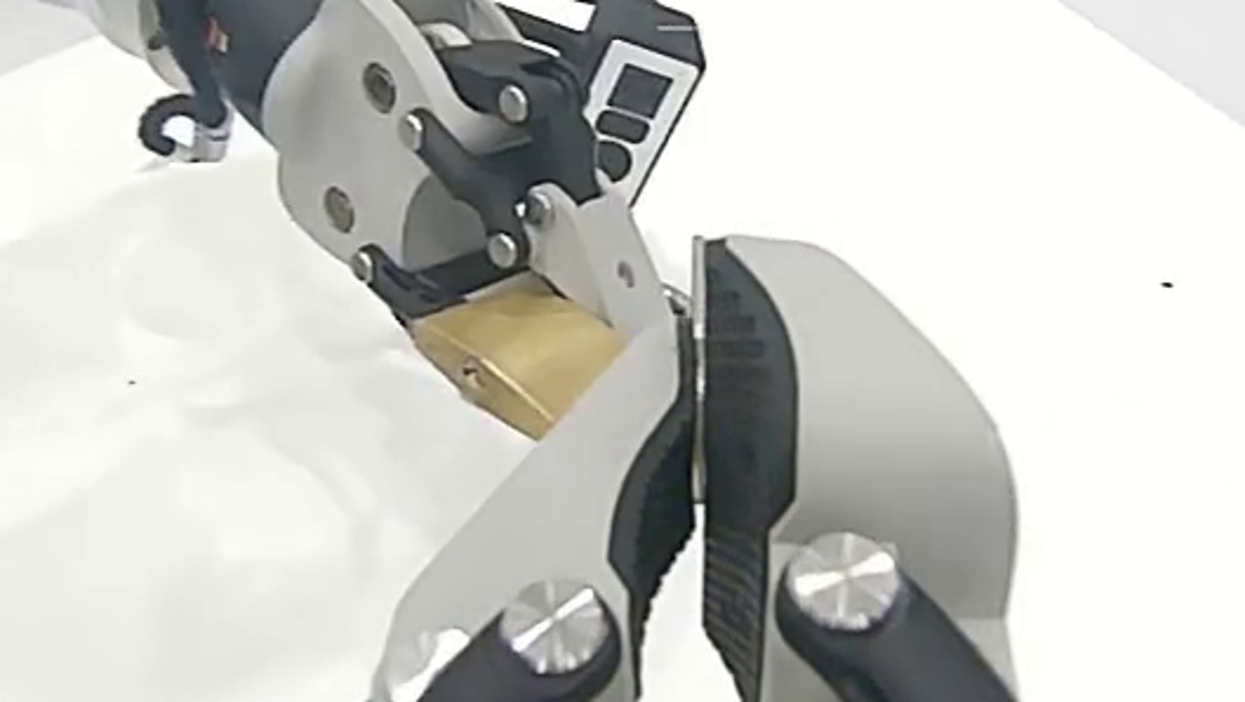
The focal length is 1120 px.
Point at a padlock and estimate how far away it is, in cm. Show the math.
Position in the image: (502, 361)
Edges: (464, 396), (555, 291)
Apparent size = √((555 − 464)² + (396 − 291)²) = 139 px
True size ≈ 3.2 cm
Distance = focal length × true size ÷ apparent size = 1120 × 3.2 ÷ 139 = 25.8 cm
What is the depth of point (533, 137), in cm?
25.9
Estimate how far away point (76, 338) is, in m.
0.446
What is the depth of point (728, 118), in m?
0.500
